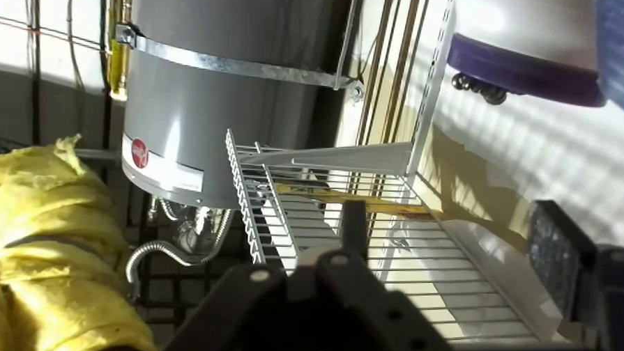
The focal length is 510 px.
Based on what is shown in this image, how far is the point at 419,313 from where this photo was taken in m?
0.10

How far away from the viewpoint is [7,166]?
1649 mm

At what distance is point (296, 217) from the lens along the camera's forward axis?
0.73 metres

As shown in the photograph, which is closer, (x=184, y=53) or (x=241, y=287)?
(x=241, y=287)

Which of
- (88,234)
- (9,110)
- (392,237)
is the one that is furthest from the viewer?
(9,110)

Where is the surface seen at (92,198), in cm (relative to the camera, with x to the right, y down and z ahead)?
(-68.5, 7.3, 168.1)

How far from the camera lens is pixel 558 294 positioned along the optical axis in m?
0.14

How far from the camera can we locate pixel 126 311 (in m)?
1.38

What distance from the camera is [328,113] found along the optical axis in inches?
54.59

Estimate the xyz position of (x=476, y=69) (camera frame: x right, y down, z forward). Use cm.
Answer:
(8.4, -5.4, 25.3)

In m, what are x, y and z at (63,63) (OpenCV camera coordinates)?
(-0.982, -0.446, 2.127)

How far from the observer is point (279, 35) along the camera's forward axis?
46.83 inches

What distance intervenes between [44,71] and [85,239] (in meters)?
0.90

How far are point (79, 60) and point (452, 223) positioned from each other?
1853 millimetres

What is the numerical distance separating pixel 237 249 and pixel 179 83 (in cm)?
128.8

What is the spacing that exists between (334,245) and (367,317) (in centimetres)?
59.0

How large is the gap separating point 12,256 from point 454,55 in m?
1.46

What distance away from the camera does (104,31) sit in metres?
2.10

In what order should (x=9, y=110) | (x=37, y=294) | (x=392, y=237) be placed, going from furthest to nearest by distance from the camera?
(x=9, y=110)
(x=37, y=294)
(x=392, y=237)

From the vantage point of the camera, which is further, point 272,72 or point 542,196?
point 272,72

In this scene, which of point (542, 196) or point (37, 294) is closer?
point (542, 196)

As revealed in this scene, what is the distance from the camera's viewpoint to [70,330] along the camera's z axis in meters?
1.26

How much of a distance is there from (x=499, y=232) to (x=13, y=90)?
2078 mm
